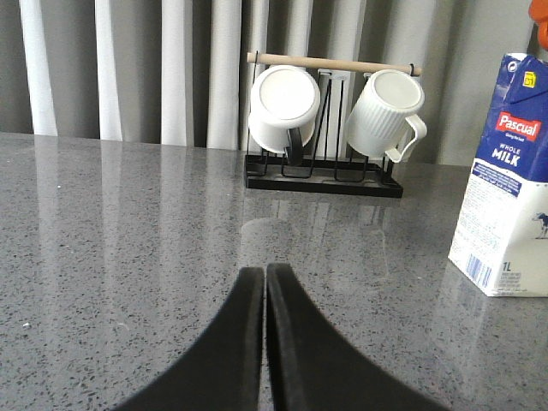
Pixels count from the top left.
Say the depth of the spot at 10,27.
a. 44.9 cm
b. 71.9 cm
b
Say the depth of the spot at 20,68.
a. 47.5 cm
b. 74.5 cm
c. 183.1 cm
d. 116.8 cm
b
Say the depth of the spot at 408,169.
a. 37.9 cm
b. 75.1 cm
b
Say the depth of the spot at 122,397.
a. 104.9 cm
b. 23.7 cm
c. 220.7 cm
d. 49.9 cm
b
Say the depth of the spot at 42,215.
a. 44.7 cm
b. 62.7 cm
a
